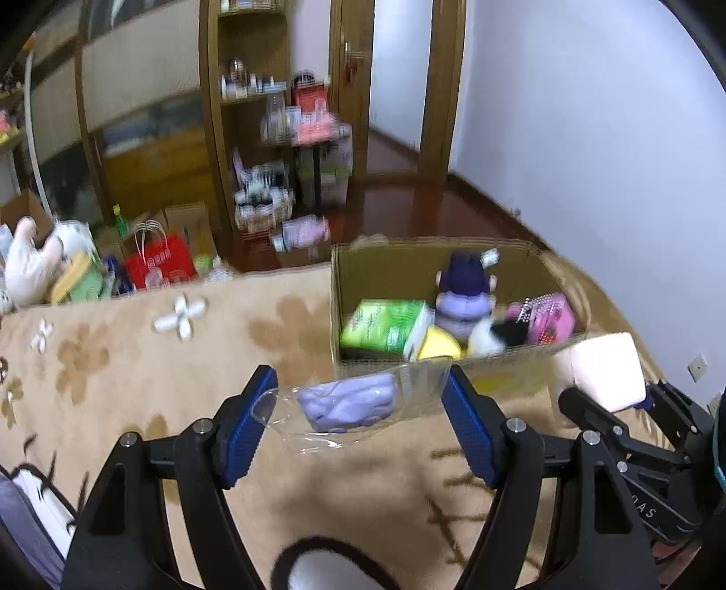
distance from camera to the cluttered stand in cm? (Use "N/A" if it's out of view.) ~109.1 centimetres.
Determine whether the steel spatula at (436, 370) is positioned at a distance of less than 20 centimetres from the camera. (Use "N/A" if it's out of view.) N/A
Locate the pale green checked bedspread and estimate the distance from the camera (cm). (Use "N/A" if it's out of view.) N/A
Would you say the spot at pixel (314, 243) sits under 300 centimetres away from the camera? Yes.
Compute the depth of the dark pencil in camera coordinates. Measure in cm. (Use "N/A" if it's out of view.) N/A
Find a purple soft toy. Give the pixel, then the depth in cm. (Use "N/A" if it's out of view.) (349, 400), 9.9 centimetres
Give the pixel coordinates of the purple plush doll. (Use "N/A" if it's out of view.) (464, 291)
